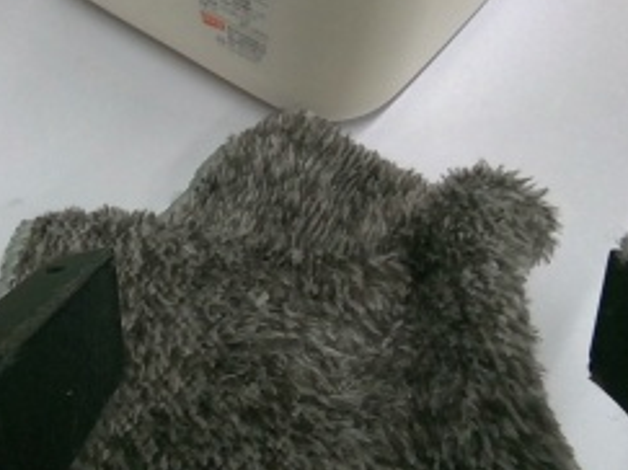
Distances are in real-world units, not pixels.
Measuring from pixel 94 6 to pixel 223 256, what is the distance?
0.160 metres

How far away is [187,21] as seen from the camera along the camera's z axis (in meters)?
0.196

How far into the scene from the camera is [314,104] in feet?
0.636

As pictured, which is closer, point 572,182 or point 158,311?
point 158,311

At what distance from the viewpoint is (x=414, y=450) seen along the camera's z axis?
11.6 cm

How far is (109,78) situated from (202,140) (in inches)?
1.93

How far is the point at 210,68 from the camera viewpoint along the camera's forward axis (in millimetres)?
211

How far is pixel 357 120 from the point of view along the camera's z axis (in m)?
0.215

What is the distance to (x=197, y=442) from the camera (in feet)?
0.351

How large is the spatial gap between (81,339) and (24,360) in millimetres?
14

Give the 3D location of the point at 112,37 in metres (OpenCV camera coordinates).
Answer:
(-0.083, -0.081, 0.229)

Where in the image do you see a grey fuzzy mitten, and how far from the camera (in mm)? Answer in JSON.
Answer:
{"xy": [316, 355], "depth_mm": 130}

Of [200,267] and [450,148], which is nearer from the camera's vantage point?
[200,267]

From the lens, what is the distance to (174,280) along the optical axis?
0.131 meters

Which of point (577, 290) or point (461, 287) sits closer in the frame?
point (461, 287)

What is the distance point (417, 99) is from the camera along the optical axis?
8.79 inches

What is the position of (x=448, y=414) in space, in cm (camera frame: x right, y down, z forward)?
(2.8, 3.7, 11.5)

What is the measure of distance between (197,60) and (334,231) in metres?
0.093
